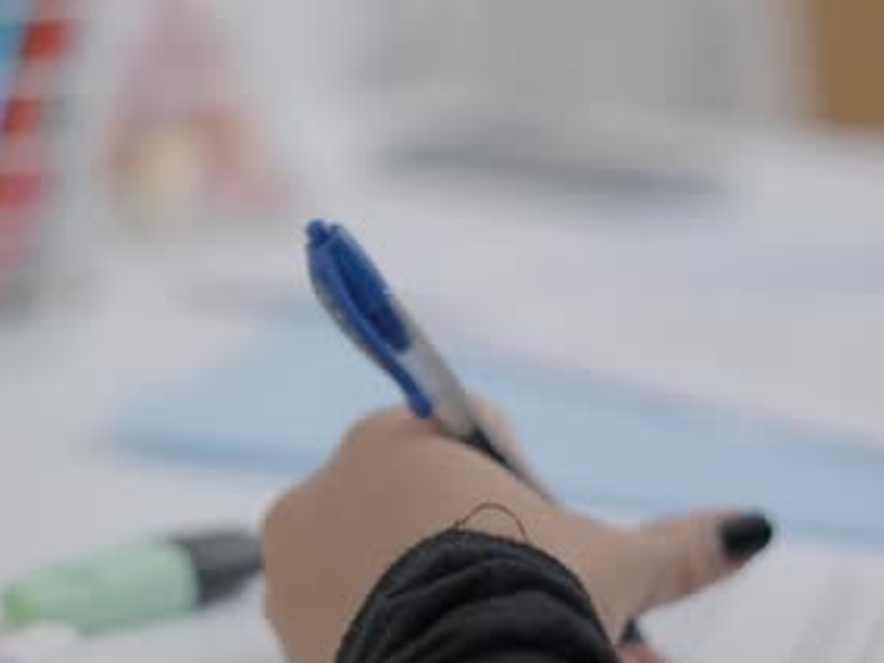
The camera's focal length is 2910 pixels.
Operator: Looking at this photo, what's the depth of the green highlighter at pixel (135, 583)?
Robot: approximately 725 mm
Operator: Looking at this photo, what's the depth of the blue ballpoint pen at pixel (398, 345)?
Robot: approximately 670 mm
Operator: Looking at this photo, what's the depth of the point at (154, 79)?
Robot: approximately 1087 mm
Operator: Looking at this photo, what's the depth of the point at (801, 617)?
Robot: approximately 741 mm
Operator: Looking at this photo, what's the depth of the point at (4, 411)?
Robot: approximately 878 mm
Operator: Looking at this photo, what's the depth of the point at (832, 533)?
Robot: approximately 799 mm
